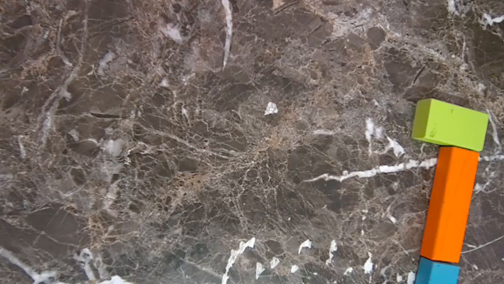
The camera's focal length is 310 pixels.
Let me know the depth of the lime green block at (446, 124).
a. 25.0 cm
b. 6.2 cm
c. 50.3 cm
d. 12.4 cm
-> a
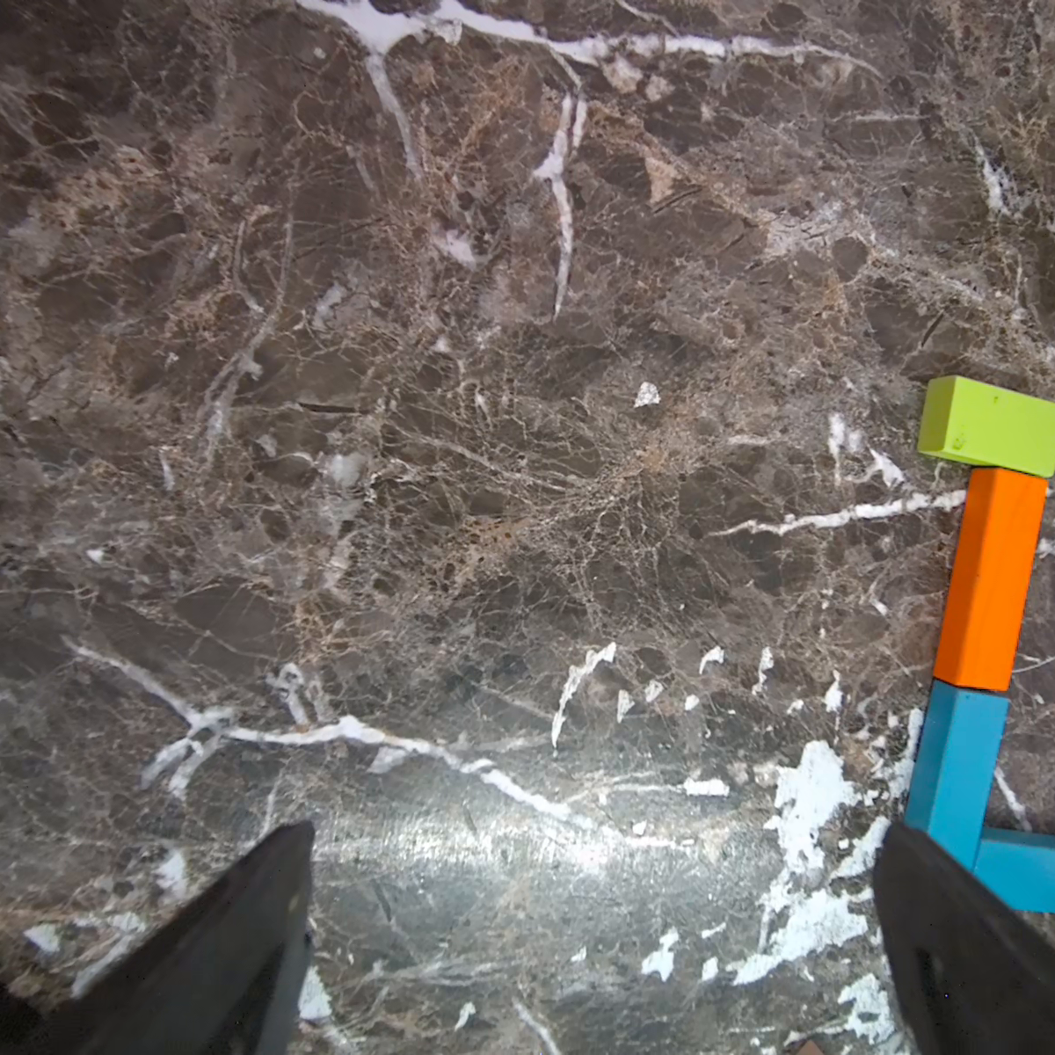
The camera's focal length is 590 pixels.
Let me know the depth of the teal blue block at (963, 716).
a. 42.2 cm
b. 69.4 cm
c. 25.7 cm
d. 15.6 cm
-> c
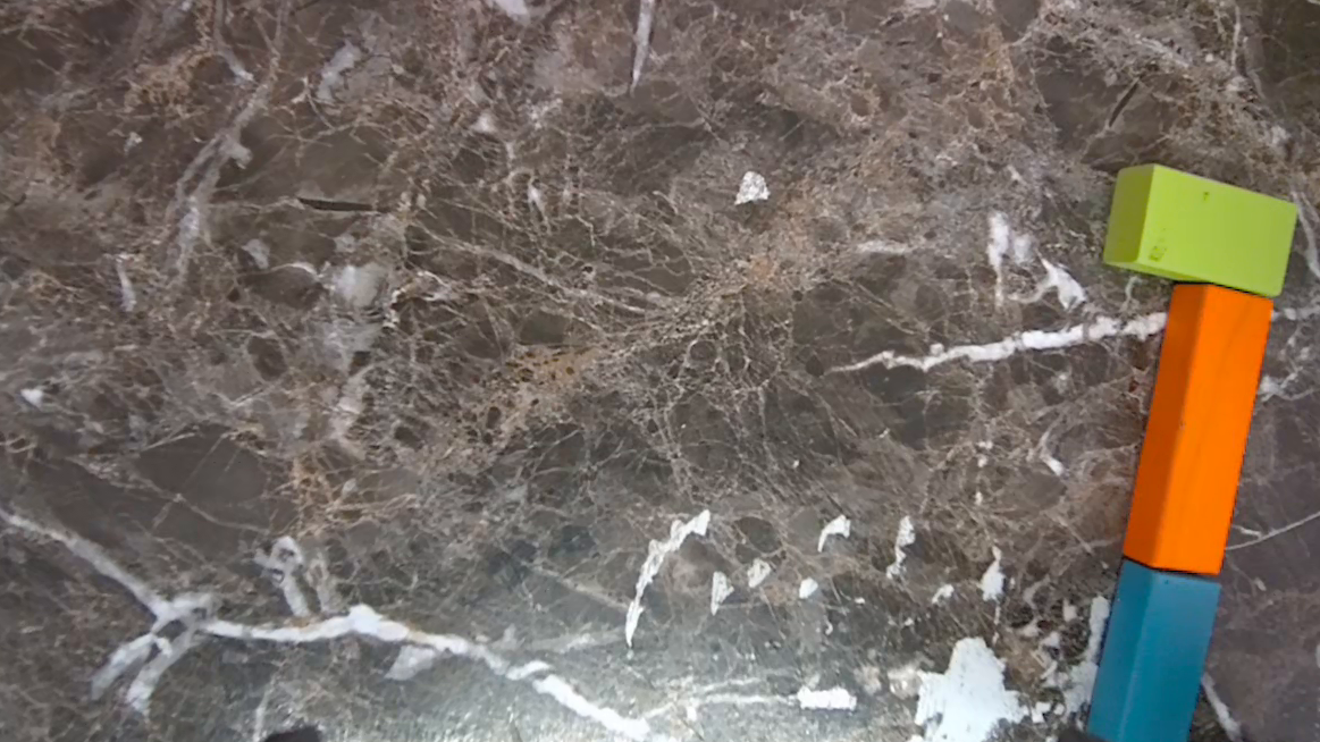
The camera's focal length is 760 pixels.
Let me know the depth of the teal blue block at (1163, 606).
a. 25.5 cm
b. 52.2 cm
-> a
